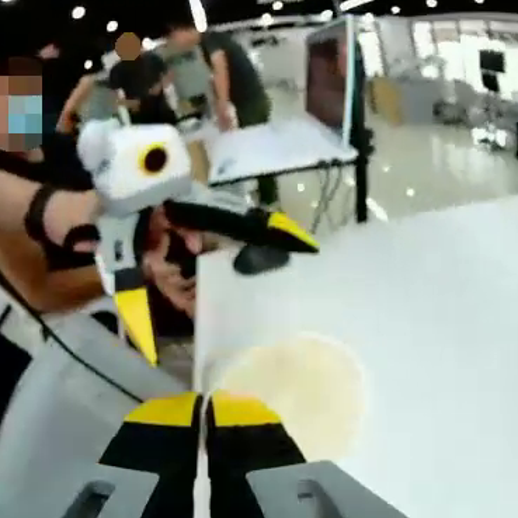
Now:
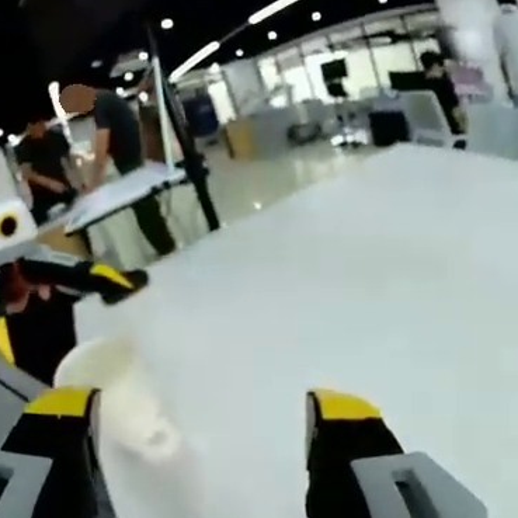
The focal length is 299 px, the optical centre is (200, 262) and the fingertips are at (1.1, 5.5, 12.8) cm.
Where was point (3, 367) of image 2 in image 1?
[119, 359]
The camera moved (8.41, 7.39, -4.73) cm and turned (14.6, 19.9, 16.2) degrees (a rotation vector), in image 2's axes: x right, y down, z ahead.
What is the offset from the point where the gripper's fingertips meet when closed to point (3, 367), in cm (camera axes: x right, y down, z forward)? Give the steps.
Match in image 1: (119, 359)
Lens distortion: too large to triangulate
Estimated depth ≈ 24.7 cm
Right of the camera ≈ -20.5 cm
Down from the camera ≈ 10.9 cm
Offset = (right, down, depth) − fingertips = (-20.5, 10.9, 24.7) − (1.1, 5.5, 12.8) = (-21.6, 5.4, 11.9) cm
Between the fingers? no
